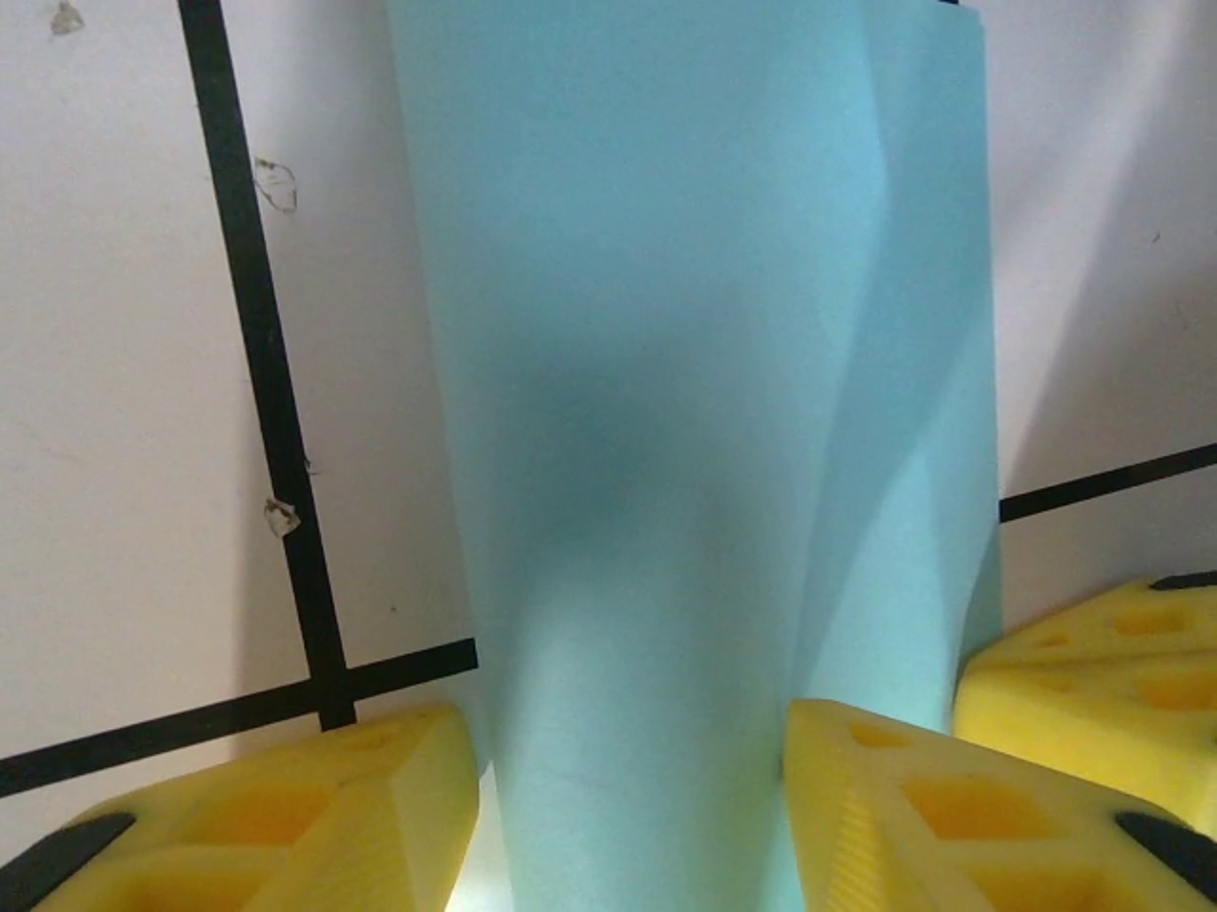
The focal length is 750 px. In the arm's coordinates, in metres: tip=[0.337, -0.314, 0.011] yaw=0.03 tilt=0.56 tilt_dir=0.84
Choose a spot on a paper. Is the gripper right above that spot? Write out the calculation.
Paper: pixel (704, 380)
Going straight down, the gripper lands at: (610, 728)
Error right in the image ~ 0.012 m
Error up in the image ~ 0.045 m
Image right, in the arm's axes = (cos(yaw), sin(yaw)) = (cos(0.03), sin(0.03)) = (1.000, 0.030)
Image up, in the arm's axes = (-sin(yaw), cos(yaw)) = (-0.030, 1.000)
Move = error right * image right + error up * image up = 0.012 * (1.000, 0.030) + 0.045 * (-0.030, 1.000) = (0.011, 0.045) m
Goal = tip + move = (0.337, -0.314) + (0.011, 0.045) = (0.348, -0.269) m
Distance to move = sqrt(0.011**2 + 0.045**2) = 0.046 m
Lined up (within 0.02 m)? 0.046 >= 0.02, so no
